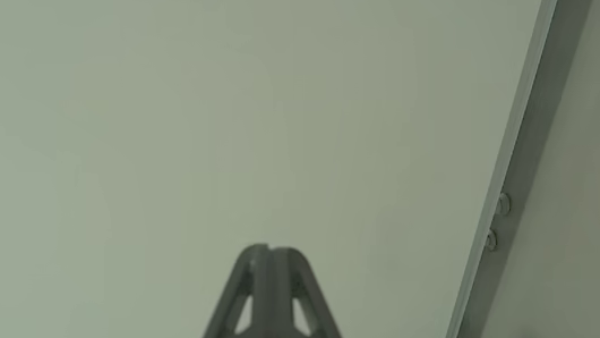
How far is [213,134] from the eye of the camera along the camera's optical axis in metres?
0.711

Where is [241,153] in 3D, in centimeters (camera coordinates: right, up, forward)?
(-7.7, 1.9, 73.2)

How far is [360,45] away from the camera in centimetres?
69.2

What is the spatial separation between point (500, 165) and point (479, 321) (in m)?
0.327

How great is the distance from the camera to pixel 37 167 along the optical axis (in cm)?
68.5

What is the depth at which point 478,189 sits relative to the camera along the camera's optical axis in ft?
2.680

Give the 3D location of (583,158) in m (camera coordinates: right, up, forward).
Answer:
(0.360, 0.012, 0.742)

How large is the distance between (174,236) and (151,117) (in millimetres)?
179

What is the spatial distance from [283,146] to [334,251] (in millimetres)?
191

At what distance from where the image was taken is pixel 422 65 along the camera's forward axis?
2.349 feet

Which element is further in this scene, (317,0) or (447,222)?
(447,222)

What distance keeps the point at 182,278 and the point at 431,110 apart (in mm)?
419

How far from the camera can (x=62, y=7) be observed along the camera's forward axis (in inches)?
24.12

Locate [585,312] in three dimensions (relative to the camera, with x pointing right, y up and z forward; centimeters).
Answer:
(36.6, -18.5, 73.1)

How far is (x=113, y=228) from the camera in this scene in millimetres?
745

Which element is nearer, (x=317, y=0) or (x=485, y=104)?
(x=317, y=0)

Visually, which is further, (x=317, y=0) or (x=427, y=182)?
(x=427, y=182)

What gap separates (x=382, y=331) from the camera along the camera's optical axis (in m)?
0.920

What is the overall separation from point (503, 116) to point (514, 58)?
0.077 m

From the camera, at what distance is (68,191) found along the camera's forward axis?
70.7cm

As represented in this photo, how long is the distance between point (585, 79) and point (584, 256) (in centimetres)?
22.4
